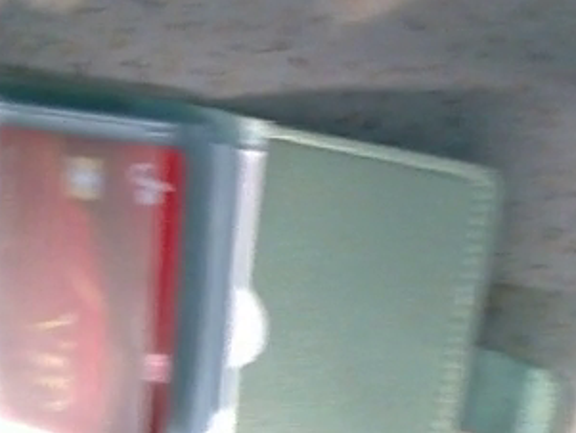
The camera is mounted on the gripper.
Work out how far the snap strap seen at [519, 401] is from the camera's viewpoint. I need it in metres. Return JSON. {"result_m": 0.184}
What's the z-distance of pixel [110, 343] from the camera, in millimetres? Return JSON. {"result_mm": 203}
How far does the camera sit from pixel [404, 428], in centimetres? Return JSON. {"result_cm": 17.8}
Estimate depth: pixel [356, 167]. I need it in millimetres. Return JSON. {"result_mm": 178}
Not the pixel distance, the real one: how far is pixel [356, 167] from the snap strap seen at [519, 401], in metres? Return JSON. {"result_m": 0.071}
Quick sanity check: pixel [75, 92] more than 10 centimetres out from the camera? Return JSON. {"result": true}
